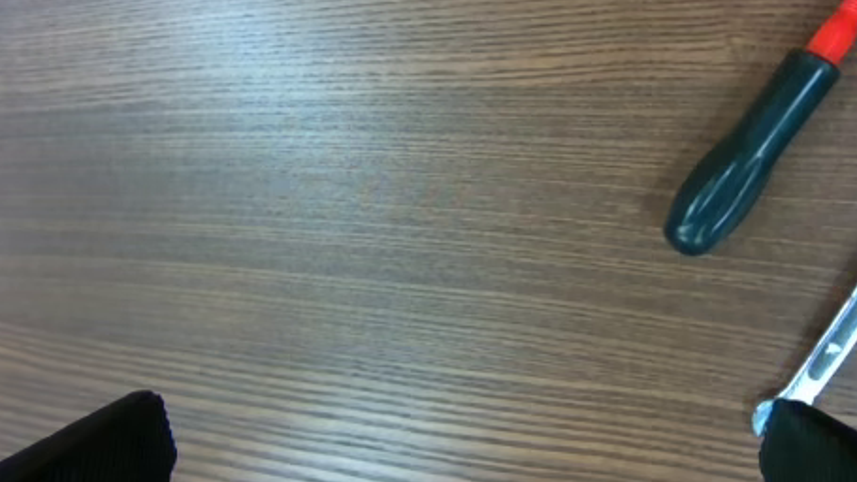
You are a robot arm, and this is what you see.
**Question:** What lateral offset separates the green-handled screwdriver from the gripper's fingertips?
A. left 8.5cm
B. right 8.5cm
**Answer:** B. right 8.5cm

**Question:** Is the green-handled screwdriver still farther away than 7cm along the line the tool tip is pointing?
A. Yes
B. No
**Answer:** A. Yes

